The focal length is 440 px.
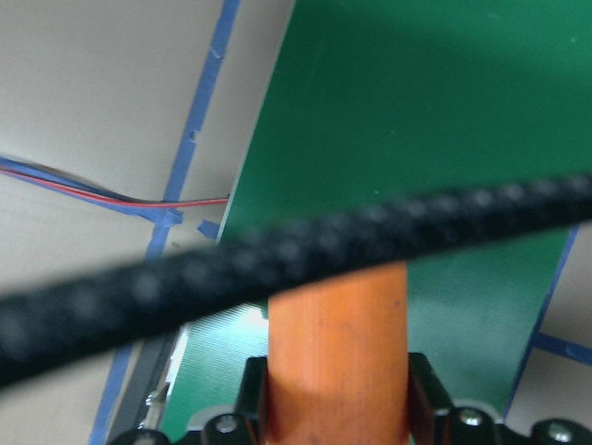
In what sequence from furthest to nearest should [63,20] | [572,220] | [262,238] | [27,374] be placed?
1. [63,20]
2. [572,220]
3. [262,238]
4. [27,374]

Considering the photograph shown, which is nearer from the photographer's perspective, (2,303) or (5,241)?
(2,303)

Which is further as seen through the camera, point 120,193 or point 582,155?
point 120,193

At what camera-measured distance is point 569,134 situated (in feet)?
0.64

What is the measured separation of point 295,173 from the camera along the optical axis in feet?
0.65

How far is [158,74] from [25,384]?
206 mm

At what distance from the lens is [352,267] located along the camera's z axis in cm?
15.1

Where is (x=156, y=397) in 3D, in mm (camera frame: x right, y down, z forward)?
(-67, 84, 211)

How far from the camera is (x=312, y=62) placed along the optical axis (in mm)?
196

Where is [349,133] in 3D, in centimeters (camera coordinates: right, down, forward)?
(2.4, -4.0, 19.7)

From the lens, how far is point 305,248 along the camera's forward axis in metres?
0.15

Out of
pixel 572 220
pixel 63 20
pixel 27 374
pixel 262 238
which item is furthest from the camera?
pixel 63 20

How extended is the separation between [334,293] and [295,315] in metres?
0.01

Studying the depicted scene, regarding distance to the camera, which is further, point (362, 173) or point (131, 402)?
point (131, 402)

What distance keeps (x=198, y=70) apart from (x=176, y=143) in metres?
0.05

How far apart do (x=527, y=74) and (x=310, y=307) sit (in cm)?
14.7

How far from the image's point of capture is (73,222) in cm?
27.6

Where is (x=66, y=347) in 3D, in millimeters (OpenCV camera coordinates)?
(-59, 32, 112)

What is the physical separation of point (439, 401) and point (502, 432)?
0.061 ft

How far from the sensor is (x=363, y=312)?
13.8 centimetres

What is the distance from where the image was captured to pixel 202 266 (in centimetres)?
13.7

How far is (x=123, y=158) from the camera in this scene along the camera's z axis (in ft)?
0.89
